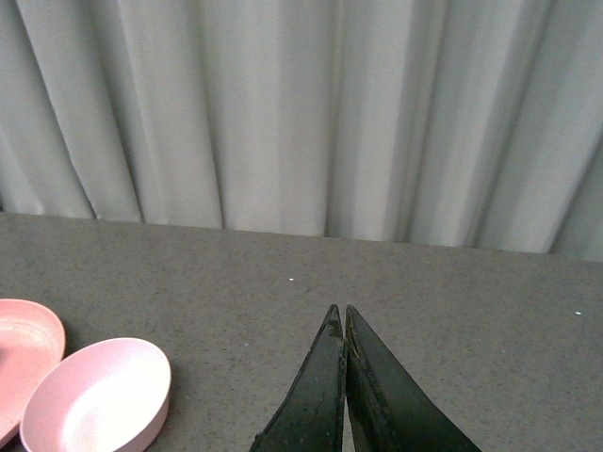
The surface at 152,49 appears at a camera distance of 0.467 metres.
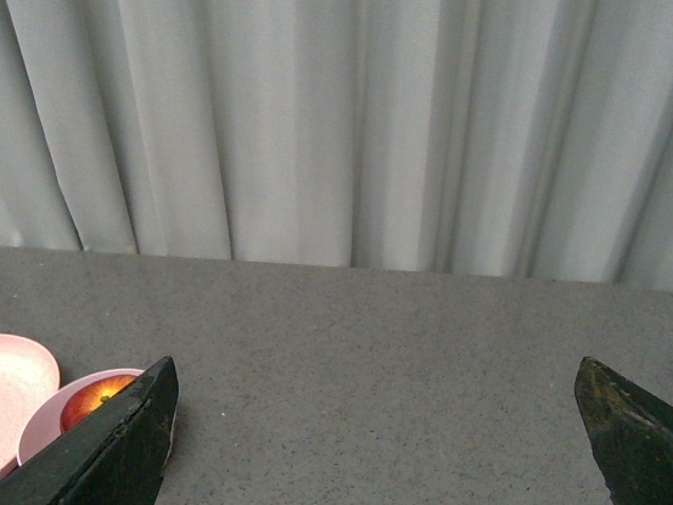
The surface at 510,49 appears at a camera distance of 0.559 metres.
